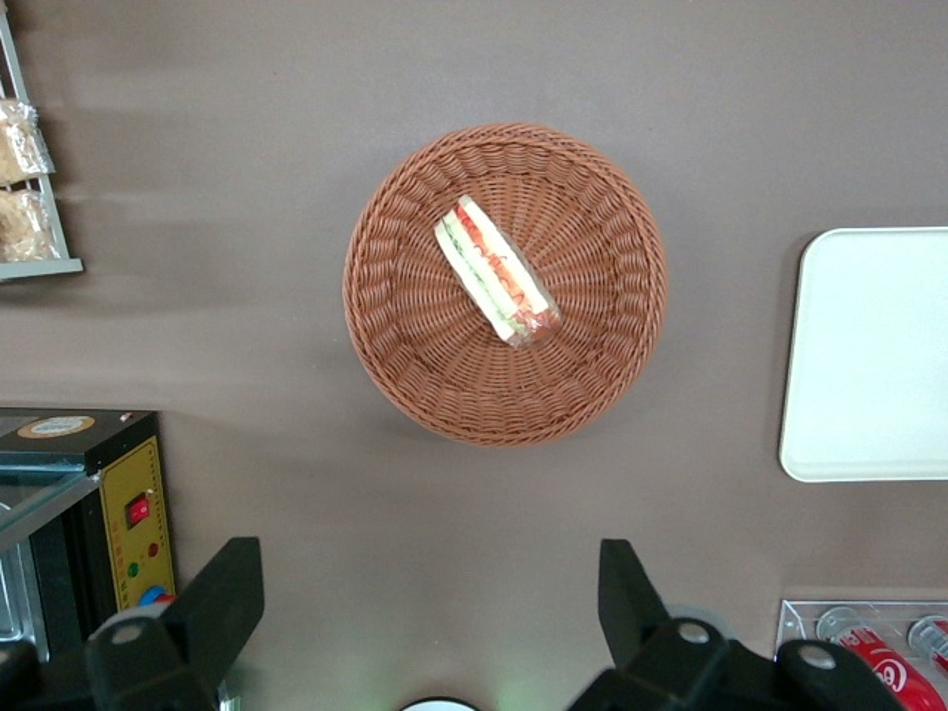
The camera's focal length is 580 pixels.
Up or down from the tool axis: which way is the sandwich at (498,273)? up
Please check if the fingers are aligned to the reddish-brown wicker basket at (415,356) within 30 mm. nope
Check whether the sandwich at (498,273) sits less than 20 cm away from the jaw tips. nope
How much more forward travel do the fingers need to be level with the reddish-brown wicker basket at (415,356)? 16.6 in
